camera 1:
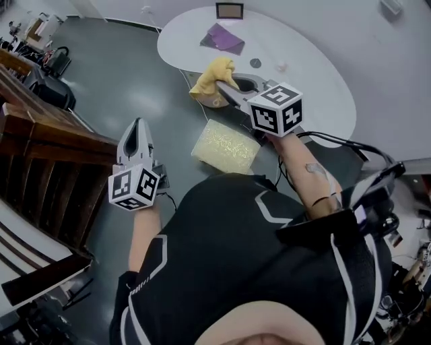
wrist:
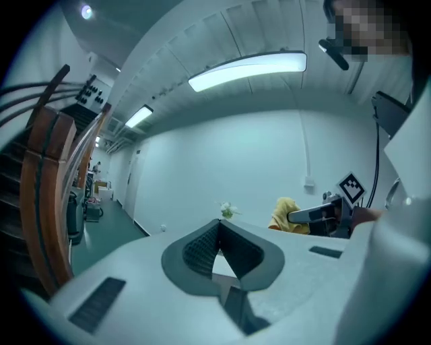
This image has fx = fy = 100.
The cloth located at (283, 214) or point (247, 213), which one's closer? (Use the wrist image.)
cloth located at (283, 214)
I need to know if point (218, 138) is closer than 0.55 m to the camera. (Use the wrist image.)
no
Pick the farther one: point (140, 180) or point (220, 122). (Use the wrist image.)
point (140, 180)
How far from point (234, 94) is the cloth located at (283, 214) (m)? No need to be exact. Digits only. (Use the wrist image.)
1.8
